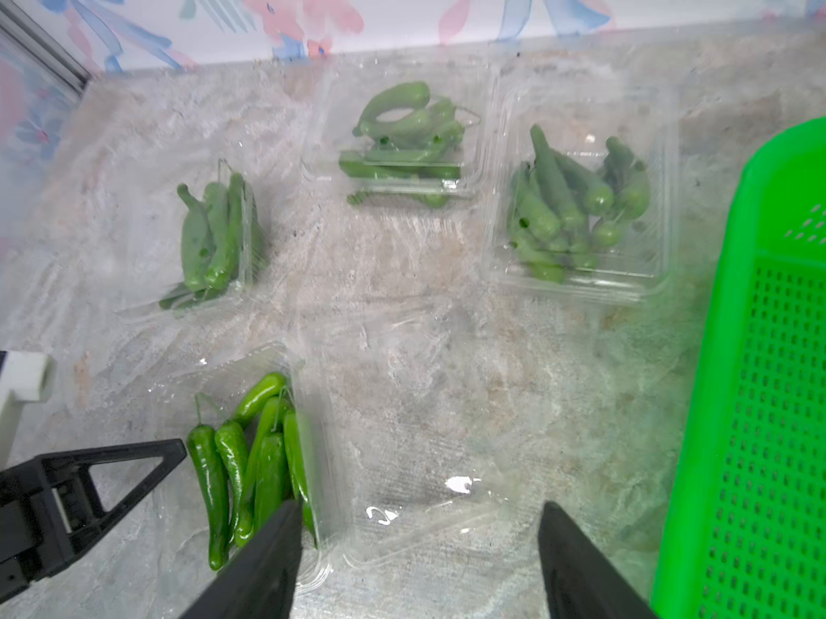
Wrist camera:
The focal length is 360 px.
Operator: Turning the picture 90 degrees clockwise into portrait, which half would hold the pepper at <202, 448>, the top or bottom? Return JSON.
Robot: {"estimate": "top"}
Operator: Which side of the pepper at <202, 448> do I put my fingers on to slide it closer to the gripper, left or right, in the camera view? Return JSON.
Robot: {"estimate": "left"}
